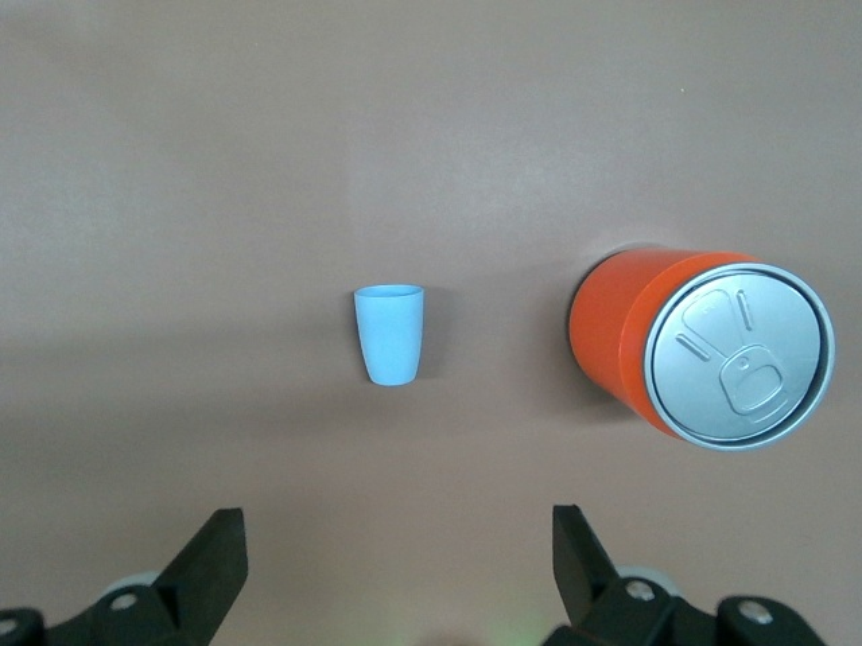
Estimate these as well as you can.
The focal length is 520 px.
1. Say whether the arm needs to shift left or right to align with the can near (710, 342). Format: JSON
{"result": "right"}
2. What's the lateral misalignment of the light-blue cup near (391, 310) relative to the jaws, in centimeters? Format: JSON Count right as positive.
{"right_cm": -3.2}
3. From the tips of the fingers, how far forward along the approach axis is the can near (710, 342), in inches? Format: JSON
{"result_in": 10.8}
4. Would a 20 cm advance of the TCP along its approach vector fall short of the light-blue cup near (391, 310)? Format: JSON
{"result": true}
